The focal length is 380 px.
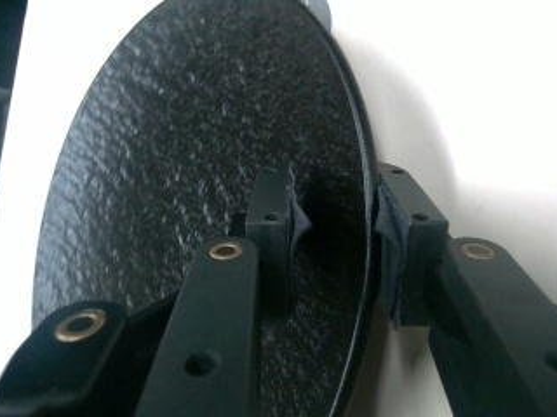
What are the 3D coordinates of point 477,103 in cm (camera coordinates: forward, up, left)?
(9.8, 2.8, -5.4)

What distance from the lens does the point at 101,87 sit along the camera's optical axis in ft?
0.669

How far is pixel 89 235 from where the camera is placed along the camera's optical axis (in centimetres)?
19.5

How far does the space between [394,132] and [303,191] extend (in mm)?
36

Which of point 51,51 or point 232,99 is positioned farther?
point 51,51

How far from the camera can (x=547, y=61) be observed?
88 millimetres

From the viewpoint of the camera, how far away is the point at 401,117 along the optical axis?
114 millimetres

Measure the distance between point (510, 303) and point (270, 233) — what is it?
46 mm

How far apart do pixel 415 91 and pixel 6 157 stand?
0.453 m

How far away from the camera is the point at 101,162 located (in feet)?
0.644

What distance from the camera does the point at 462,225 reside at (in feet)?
0.318

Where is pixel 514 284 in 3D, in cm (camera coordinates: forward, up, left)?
(6.2, -1.3, -4.1)

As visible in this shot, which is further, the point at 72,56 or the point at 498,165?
the point at 72,56

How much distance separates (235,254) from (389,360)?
1.97 inches

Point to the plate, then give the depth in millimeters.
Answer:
(199, 174), 146 millimeters

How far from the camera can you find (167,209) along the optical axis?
159mm

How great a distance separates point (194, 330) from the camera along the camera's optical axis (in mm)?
58
